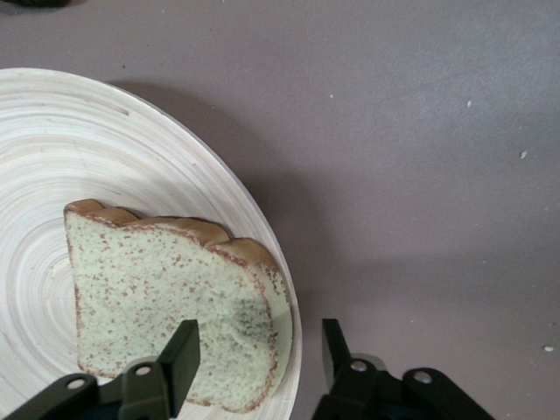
1. i need the depth for the point at (x=145, y=335)
Answer in millimeters. Tell me briefly.
Somewhere near 196 millimeters.
2. Tell me the distance from the camera to the point at (x=304, y=304). Answer in millimeters. Tell me briefly.
225 millimeters.
3. Find the real distance, not the image one, between the point at (x=220, y=367) and the point at (x=304, y=304). Answer in millimeters. Tell me briefly.
It's about 67 millimeters.
4. In this image, which is closer: the point at (x=261, y=114) or the point at (x=200, y=148)? Tell me briefly.
The closer one is the point at (x=200, y=148).
5. From this vantage point, how far off is the point at (x=220, y=367), in millimeters? Tell me briefly.
The camera is 187 millimeters from the point at (x=220, y=367).
6. please estimate depth for the point at (x=53, y=158)
Answer in millimeters. Tell me briefly.
Somewhere near 204 millimeters.
7. Tell me the distance from the viewpoint to the point at (x=90, y=333). Answer in millimeters. Tell me briefly.
About 208 millimeters.
